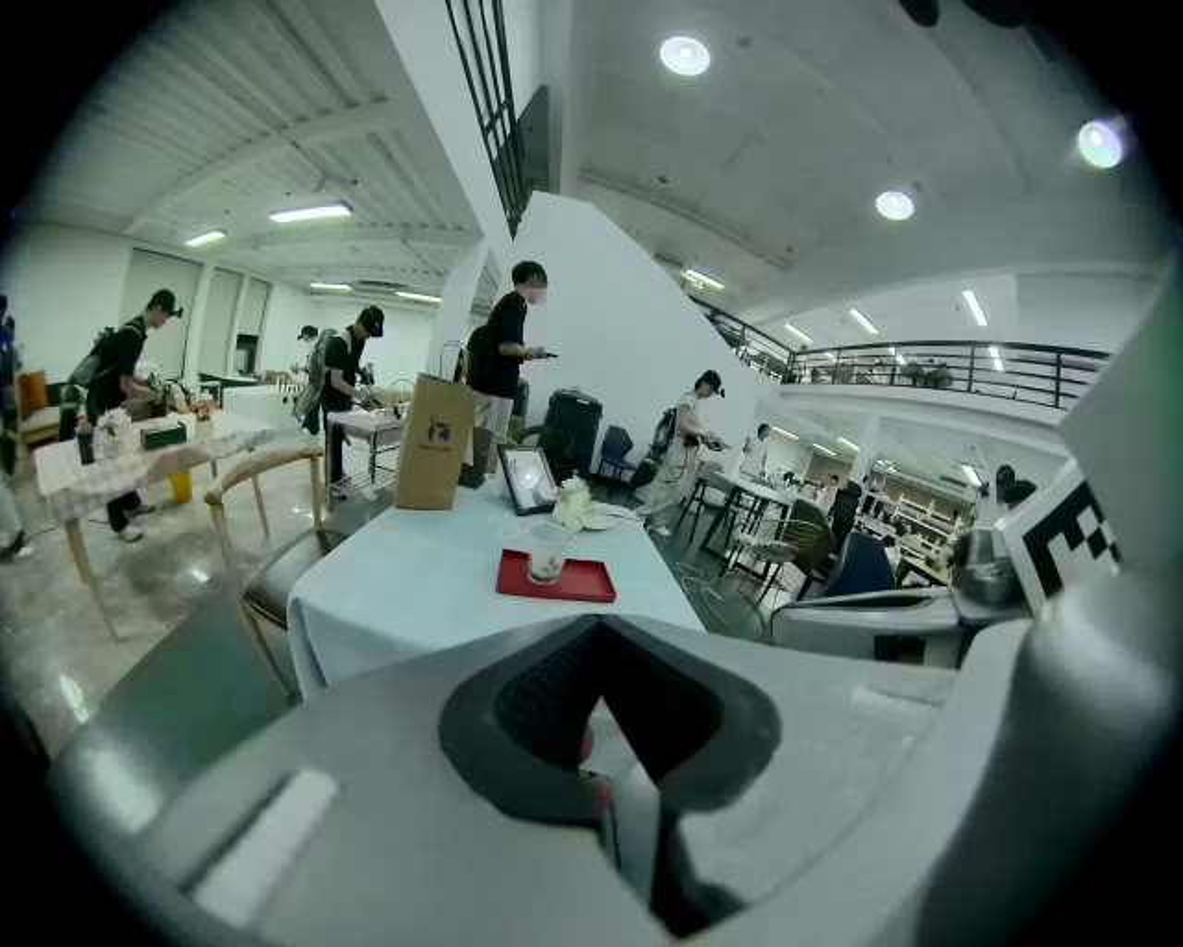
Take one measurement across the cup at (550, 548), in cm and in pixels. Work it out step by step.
True size ≈ 9.8 cm
Edge pixels: (550, 522), (550, 581)
Size in pixels = 581 − 522 = 59 px
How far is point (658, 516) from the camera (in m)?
2.505
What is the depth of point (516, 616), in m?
0.357
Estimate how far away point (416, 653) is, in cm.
25.5
